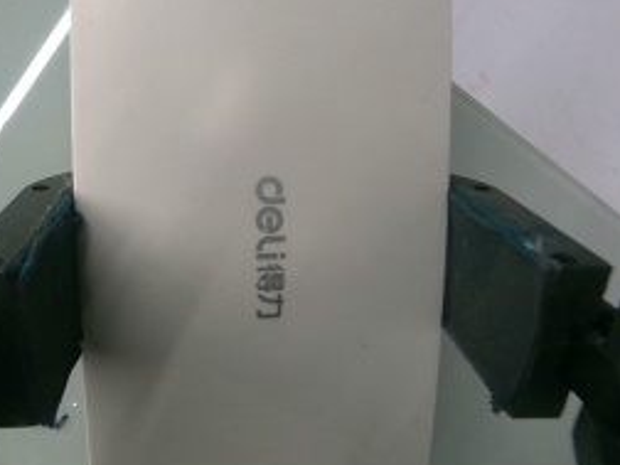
Relative to the camera, the spot at pixel column 608, row 269 sits at a depth of 7.8 centimeters.
distance from the spot at pixel column 426, row 353 to the spot at pixel column 355, row 166 is roughly 3.8 centimeters
As far as I can tell, the eraser near column 262, row 259 is 9.7 centimeters from the camera.
Measured in 3D, the distance from the spot at pixel column 608, row 269 to the eraser near column 262, row 259 is 5.2 centimeters.
Along the camera's viewing axis, the spot at pixel column 325, row 463 is 10.5 centimeters out.
The spot at pixel column 355, row 166 has a depth from the camera of 9.9 centimeters.
The scene depth at the spot at pixel column 28, row 271 is 7.1 centimeters.
